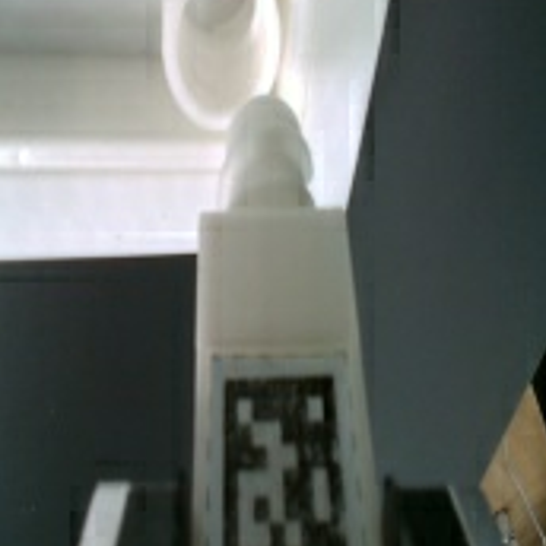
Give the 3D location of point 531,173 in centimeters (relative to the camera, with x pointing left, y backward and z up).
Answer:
(-11.3, -22.4, 2.5)

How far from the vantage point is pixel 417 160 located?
0.209 meters

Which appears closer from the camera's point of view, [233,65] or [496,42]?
[233,65]

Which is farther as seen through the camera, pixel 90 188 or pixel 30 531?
pixel 30 531

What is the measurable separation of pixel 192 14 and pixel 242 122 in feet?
0.220

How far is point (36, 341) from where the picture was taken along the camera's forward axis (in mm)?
220

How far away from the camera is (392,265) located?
235mm

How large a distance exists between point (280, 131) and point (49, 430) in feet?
0.649

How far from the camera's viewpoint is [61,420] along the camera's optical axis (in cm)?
24.7

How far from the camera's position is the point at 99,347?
229mm

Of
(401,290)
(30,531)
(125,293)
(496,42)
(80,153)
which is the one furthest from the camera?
(30,531)

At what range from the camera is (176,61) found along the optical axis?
0.137 metres

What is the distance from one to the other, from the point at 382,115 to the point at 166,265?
9.5 cm

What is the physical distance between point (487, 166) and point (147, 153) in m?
0.146

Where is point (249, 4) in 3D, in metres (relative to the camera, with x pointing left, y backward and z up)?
(0.007, -0.153, 0.047)

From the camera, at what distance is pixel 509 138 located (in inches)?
8.38

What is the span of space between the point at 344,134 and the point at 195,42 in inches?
1.95

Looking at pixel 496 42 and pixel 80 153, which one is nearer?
pixel 80 153

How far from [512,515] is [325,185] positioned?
2172 millimetres

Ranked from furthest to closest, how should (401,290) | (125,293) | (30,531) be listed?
(30,531) → (401,290) → (125,293)

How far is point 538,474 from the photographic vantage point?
6.418ft

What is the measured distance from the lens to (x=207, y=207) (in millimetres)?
162

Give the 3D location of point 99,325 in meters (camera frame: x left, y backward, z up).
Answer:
(0.078, -0.222, -0.013)
